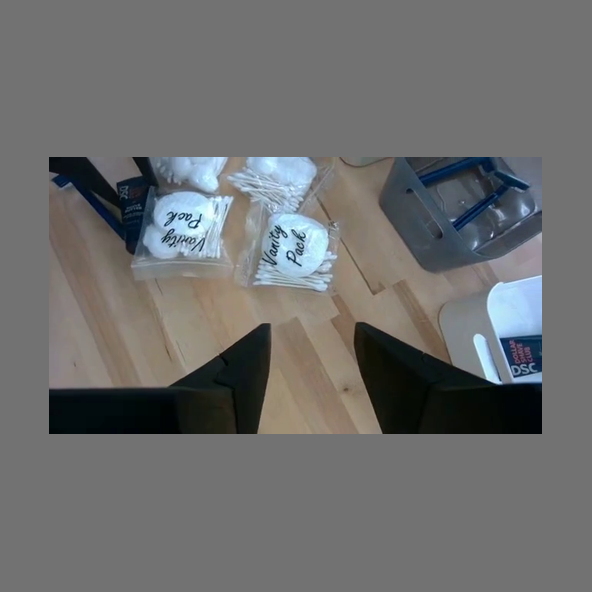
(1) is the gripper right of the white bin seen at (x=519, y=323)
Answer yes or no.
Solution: No
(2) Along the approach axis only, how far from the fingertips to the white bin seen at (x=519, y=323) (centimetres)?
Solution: Around 15 centimeters forward.
